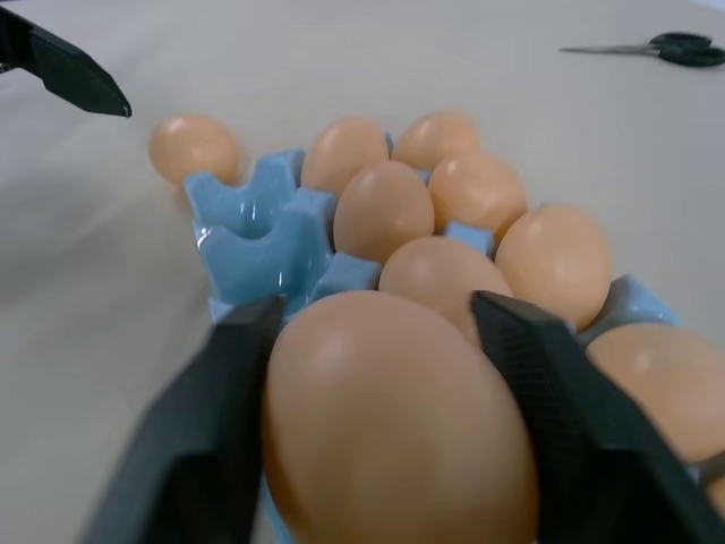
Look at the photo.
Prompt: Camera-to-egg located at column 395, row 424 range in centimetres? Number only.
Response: 6.3

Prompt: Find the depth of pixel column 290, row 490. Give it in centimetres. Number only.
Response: 6.5

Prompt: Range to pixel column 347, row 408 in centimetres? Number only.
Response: 6.5

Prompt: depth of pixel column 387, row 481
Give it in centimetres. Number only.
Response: 6.1

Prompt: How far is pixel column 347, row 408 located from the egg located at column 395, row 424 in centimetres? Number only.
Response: 0.7

